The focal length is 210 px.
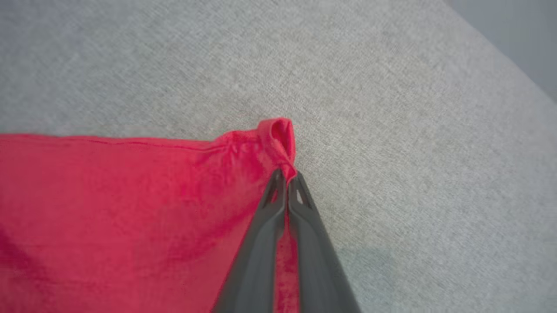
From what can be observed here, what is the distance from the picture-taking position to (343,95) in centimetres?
13.8

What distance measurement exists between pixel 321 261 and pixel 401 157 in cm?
10.9

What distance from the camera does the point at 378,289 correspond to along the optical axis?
0.13 m

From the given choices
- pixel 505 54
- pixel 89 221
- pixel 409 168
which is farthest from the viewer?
pixel 505 54

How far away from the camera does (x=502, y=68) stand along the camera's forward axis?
0.17 m

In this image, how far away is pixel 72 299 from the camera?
10.8cm

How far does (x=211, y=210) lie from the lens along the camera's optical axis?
0.12 m

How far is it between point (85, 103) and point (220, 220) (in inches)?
4.16

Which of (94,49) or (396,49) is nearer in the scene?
(94,49)

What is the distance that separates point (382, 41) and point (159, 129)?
0.521 feet

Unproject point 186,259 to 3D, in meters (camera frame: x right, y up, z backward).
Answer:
(-0.049, -0.056, -0.115)

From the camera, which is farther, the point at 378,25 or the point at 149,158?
the point at 378,25

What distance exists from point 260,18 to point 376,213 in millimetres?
145

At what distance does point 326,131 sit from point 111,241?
0.14 metres

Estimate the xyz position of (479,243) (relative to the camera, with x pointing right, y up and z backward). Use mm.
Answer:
(140, -60, -141)

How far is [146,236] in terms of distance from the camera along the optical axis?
114 millimetres

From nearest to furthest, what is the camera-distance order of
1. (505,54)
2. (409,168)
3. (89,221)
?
(89,221) < (409,168) < (505,54)

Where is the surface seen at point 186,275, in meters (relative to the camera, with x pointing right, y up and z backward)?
(-0.049, -0.065, -0.114)

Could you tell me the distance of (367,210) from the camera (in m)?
0.13

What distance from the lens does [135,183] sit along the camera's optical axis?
11.6 cm

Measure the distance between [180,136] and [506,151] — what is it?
0.23 meters

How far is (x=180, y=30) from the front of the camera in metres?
0.13
